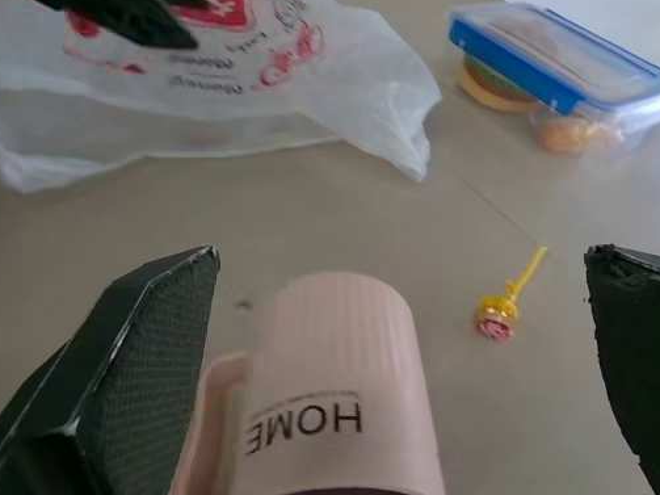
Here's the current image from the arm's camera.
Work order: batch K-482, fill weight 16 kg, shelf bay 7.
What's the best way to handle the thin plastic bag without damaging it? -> Pinch a loose fold gently and lift slowly so the thin plastic doesn't tear.
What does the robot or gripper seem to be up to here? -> Reaching to grasp the pink mug
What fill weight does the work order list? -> 16 kg
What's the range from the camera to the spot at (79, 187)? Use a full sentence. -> From the lens, the spot at (79, 187) is about 33.9cm away.
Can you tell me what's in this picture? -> A pale pink mug reading HOME sits between two dark gripper fingers on a greyish surface, with a small yellow-and-red item on a yellow stick, a white plastic bag with red print, and a clear container with a blue-edged lid nearby.
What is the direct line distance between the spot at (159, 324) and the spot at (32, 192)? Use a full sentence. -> The estimated distance from the spot at (32, 192) to the spot at (159, 324) is 30.6cm.
